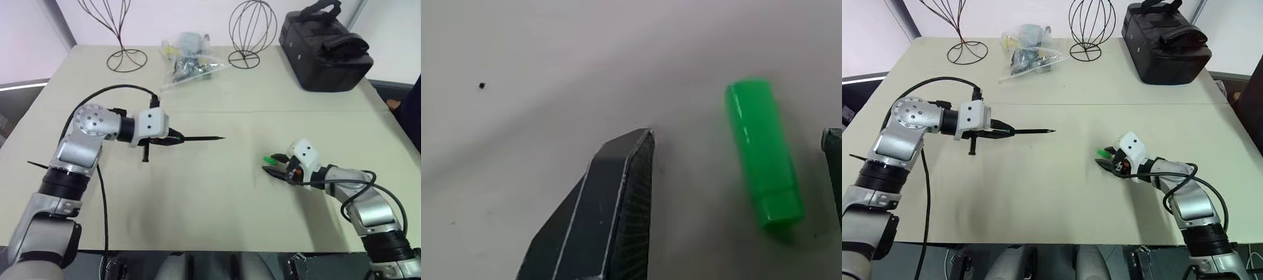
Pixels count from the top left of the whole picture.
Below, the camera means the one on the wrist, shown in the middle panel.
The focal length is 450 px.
Input: Wider than 30 millimetres? I mean the small green cap located at column 763, row 148.
Output: nope
Input: The small green cap located at column 763, row 148, length end to end? A rough figure will do.
Output: 34 millimetres
Input: Need depth of the small green cap located at column 763, row 148 from the camera. A rough figure will do.
Output: 97 millimetres
